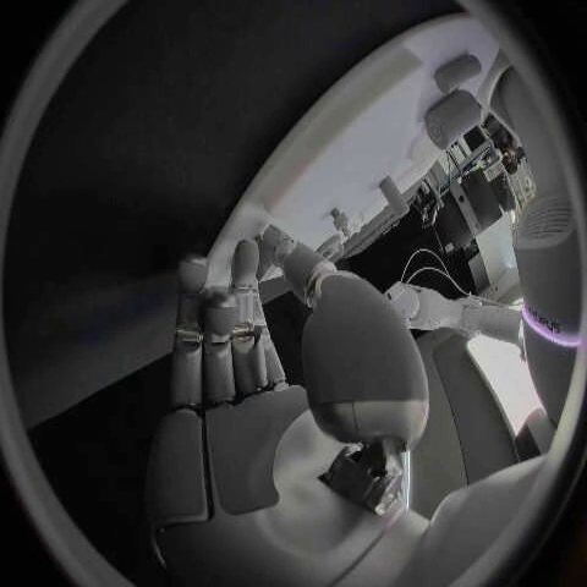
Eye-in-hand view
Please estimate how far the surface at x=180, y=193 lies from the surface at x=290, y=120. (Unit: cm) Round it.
About 6 cm

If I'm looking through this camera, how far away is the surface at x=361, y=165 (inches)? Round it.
About 4 in

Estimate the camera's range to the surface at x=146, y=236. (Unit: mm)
About 61 mm

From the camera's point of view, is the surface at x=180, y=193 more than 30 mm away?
Yes

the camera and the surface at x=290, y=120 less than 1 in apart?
No

